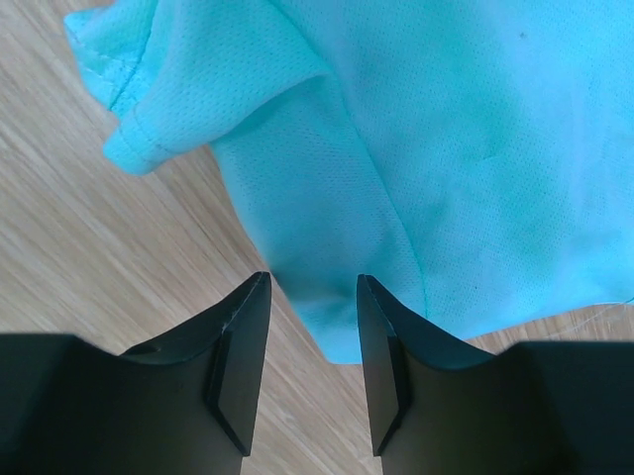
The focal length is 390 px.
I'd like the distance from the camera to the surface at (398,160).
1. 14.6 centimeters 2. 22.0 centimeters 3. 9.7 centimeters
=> 1
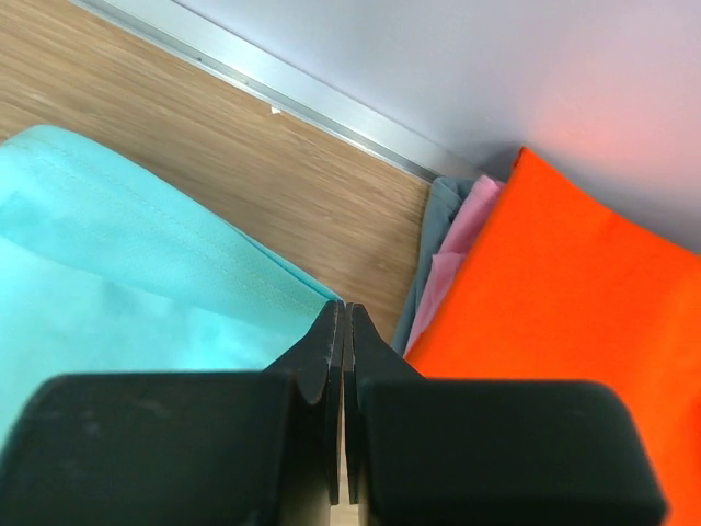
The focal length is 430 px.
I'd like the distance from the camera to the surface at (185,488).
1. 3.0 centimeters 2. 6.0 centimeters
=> 1
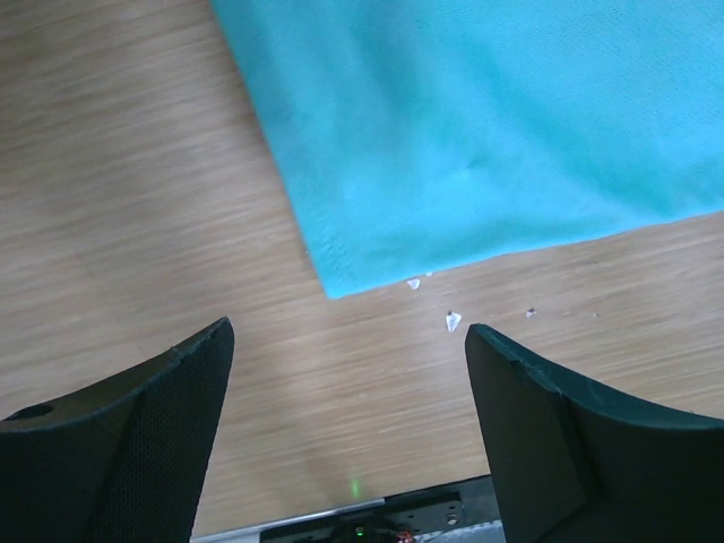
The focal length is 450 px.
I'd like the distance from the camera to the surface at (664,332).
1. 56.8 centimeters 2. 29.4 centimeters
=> 2
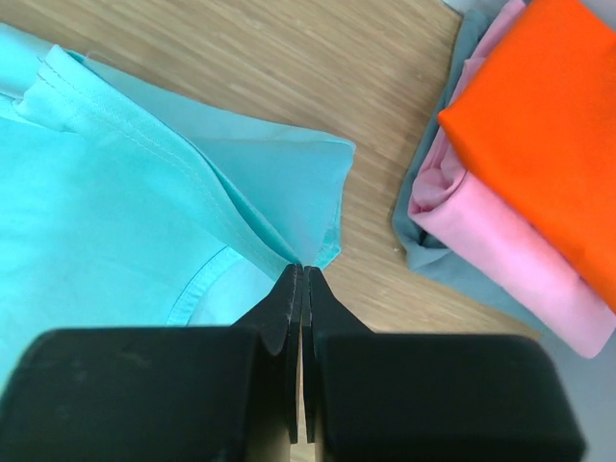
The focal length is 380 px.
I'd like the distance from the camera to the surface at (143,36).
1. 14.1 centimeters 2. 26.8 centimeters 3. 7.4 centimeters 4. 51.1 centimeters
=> 2
